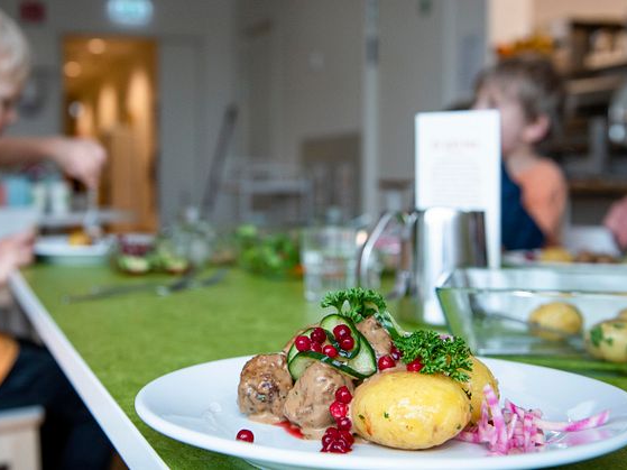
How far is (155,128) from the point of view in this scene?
11.6m

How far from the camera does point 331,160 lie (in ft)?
24.6

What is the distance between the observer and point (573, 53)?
17.1 feet

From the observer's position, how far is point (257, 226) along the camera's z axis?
2135mm

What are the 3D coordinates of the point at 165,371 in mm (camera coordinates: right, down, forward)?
(-156, 144, 850)

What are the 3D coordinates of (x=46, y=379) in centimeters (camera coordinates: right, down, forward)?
(-52, 28, 159)

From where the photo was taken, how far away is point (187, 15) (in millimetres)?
9780

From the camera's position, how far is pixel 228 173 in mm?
9538

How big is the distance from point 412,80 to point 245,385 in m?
5.72

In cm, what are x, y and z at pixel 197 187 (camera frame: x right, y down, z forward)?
(-144, -59, 1012)

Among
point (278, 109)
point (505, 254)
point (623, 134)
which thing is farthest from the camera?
point (278, 109)

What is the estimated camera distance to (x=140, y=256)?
188 cm

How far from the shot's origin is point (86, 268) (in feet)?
6.56

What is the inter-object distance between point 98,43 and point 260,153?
4.18m

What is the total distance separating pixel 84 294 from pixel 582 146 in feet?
11.3

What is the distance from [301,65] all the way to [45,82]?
2983 mm

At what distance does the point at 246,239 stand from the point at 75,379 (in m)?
1.11

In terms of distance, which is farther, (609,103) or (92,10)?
(92,10)

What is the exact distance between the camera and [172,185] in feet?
33.1

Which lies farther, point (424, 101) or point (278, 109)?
point (278, 109)

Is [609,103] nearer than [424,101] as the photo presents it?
Yes

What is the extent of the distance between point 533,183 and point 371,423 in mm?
2247

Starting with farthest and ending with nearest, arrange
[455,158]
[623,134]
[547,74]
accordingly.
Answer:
[623,134] > [547,74] > [455,158]
